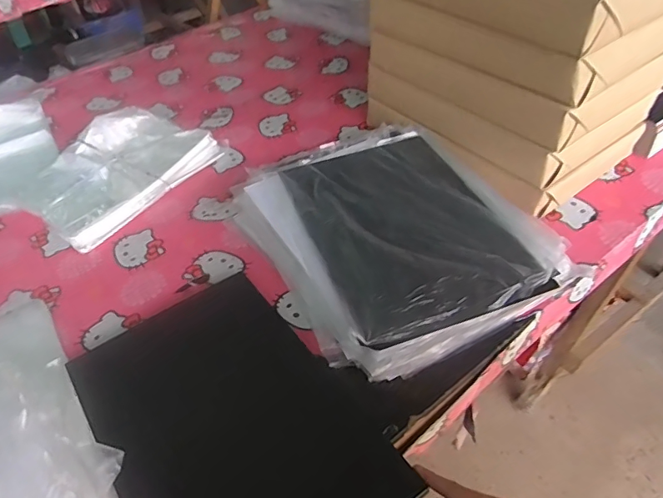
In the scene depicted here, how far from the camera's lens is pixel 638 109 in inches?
32.41

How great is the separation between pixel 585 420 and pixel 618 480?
6.86 inches

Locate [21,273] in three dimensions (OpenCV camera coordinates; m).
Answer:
(-0.488, 0.039, 0.768)

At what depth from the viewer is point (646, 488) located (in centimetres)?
133.6

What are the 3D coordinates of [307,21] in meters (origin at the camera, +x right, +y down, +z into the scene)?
(-0.065, -0.603, 1.359)

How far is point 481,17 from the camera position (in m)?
0.690

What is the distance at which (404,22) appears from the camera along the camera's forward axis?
0.804 metres

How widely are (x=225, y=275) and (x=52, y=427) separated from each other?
0.981 ft

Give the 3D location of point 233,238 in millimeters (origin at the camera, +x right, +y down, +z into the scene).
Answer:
(-156, -14, 782)

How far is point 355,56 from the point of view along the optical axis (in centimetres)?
122.5

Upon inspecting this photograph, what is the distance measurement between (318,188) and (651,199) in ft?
1.754

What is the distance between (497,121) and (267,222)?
1.217 feet

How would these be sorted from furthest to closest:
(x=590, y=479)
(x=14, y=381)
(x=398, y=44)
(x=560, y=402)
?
1. (x=560, y=402)
2. (x=590, y=479)
3. (x=398, y=44)
4. (x=14, y=381)

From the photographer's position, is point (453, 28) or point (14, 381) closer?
point (14, 381)

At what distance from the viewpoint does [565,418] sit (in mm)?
1465

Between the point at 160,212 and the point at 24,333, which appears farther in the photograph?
the point at 160,212

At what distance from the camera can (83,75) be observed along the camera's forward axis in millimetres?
1279

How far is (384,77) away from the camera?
89.8cm

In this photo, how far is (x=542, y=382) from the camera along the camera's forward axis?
1428 mm

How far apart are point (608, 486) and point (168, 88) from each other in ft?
5.125

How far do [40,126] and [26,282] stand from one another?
1.628ft

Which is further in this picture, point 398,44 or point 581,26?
point 398,44

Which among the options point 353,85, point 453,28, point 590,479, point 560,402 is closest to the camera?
point 453,28
